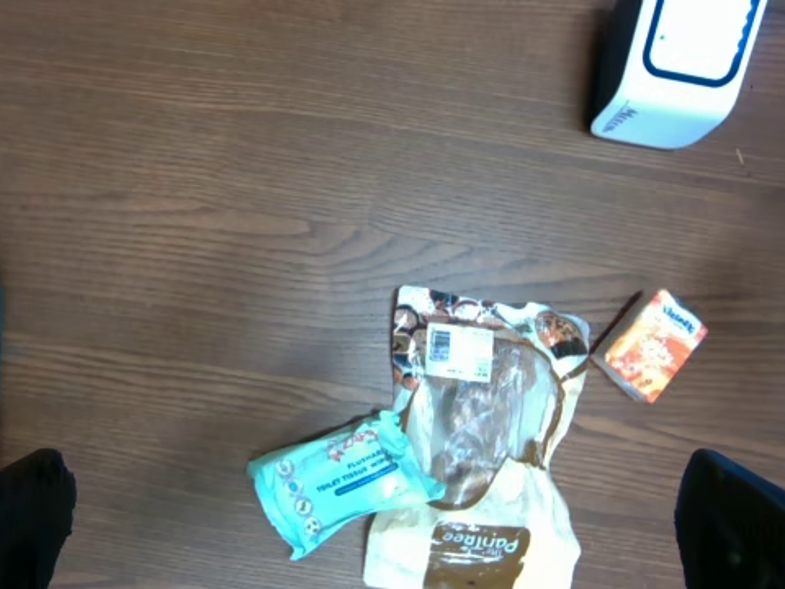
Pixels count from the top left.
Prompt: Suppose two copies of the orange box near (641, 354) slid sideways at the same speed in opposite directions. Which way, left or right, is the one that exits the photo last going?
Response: left

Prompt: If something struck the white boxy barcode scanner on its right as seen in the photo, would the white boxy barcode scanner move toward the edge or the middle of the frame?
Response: the middle

